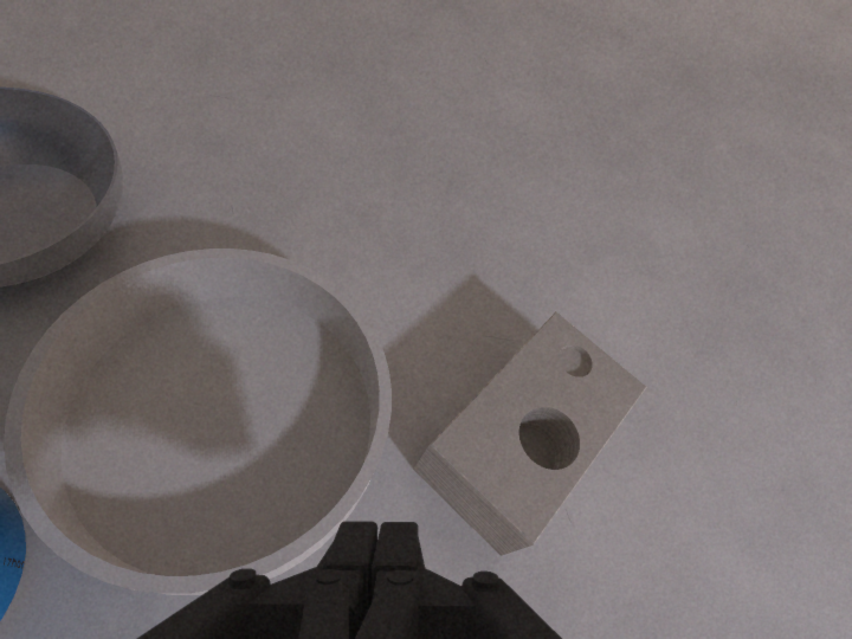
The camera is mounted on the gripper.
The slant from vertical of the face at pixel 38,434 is 1 deg.
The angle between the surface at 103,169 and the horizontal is 50 deg.
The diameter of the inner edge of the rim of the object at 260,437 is 11 cm.
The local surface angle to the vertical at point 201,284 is 2 deg.
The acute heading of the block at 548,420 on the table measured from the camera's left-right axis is 48 deg.
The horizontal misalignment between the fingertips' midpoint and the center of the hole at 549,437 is 8 cm.
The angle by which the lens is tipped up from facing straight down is 31 deg.
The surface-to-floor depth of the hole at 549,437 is 2 cm.
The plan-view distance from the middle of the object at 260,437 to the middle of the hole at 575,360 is 13 cm.
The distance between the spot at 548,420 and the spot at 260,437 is 11 cm.
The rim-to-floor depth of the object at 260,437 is 3 cm.
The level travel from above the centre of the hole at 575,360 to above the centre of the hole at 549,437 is 3 cm.
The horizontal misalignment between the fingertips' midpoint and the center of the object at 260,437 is 8 cm.
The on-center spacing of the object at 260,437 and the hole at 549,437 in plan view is 11 cm.
